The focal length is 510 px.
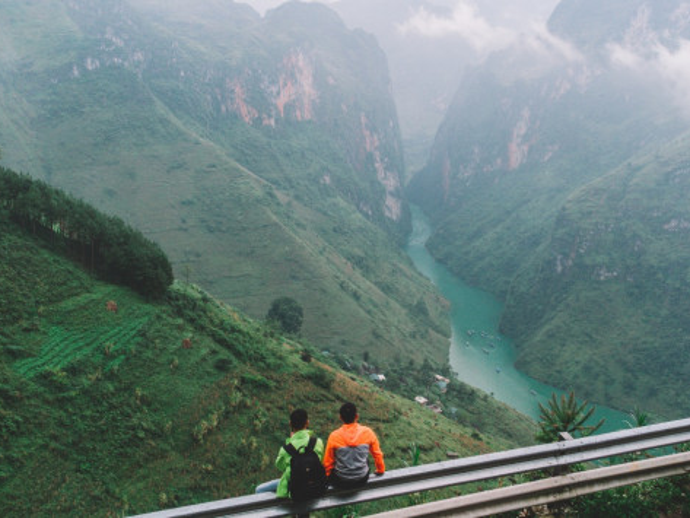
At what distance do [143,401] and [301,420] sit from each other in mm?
22321

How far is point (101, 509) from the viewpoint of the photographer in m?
21.6

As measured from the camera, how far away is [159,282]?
34429 mm

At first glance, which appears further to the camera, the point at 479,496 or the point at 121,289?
the point at 121,289

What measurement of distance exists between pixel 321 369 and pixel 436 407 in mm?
28286

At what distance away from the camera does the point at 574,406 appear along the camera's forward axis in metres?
18.8

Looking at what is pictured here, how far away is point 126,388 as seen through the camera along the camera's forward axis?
27.6 m

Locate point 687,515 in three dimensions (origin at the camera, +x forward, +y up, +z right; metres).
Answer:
(7.01, -3.74, 4.99)

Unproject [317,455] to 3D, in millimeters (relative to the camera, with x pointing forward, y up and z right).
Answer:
(7460, -2851, -380)

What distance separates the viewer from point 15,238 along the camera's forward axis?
3172cm

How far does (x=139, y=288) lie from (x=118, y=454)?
12.5 metres

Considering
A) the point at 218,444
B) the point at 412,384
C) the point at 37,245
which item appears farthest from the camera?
the point at 412,384

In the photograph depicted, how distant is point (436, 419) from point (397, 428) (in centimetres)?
1251

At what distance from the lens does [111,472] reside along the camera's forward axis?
923 inches

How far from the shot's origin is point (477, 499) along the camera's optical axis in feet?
21.7

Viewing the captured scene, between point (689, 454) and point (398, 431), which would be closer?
point (689, 454)

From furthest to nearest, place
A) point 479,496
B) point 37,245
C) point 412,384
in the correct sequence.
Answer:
point 412,384
point 37,245
point 479,496

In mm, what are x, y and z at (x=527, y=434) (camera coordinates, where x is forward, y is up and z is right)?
(71008, -25062, 26165)

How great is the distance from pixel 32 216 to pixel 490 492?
34.3 m

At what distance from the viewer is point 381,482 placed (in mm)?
6997

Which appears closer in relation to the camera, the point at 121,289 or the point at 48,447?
the point at 48,447

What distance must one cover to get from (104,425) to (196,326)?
414 inches

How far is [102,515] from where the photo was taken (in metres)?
21.2
